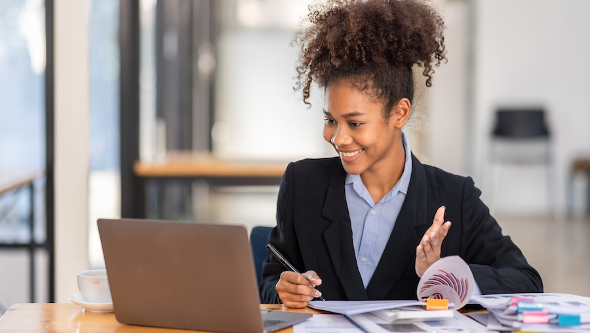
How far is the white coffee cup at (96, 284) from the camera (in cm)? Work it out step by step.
Edge pixels: (77, 286), (109, 286)
Actual span: about 5.5 cm
Span in pixels = 109 - 77 = 32 px
Focal length: about 1890 px
Depth = focal length * actual span / span in pixels = 1890 * 5.5 / 32 = 324.8 cm
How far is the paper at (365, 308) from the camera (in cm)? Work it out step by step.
Edge pixels: (307, 306), (422, 305)
Actual span: about 19.6 cm
Span in pixels = sqrt((422 - 307)^2 + (306 - 305)^2) = 115 px
Depth = focal length * actual span / span in pixels = 1890 * 19.6 / 115 = 322.1 cm
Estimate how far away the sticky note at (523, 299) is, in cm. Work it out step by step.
Edge pixels: (510, 301), (534, 300)
Actual span: about 4.0 cm
Span in pixels = sqrt((534 - 510)^2 + (301 - 300)^2) = 24 px
Depth = focal length * actual span / span in pixels = 1890 * 4.0 / 24 = 315.0 cm
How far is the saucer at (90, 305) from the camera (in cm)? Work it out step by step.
Edge pixels: (68, 298), (113, 310)
Actual span: about 8.1 cm
Span in pixels = sqrt((113 - 68)^2 + (310 - 298)^2) = 47 px
Depth = focal length * actual span / span in pixels = 1890 * 8.1 / 47 = 325.7 cm
